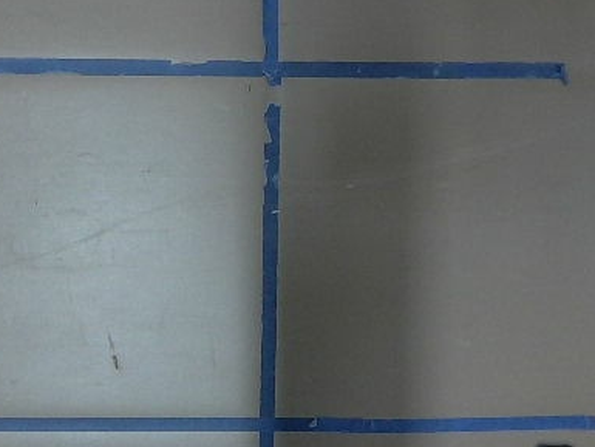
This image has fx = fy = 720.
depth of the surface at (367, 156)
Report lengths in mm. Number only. 461
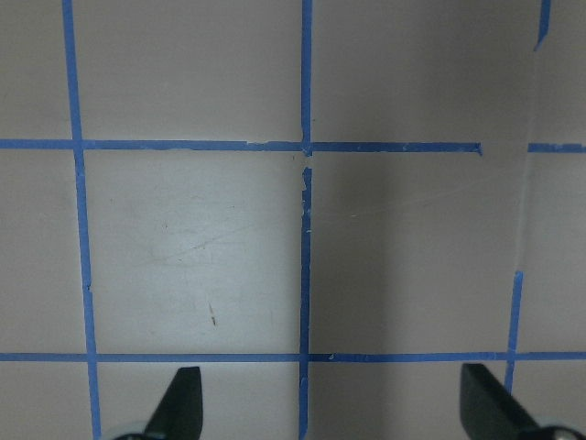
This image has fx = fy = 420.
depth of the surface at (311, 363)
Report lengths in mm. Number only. 487
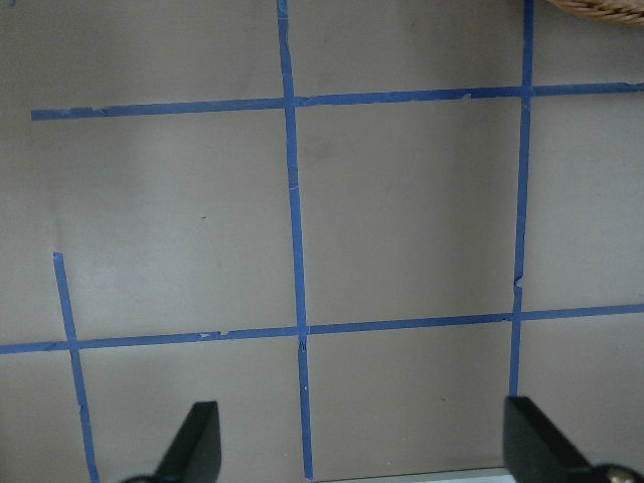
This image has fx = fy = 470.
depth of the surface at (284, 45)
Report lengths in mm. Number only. 446
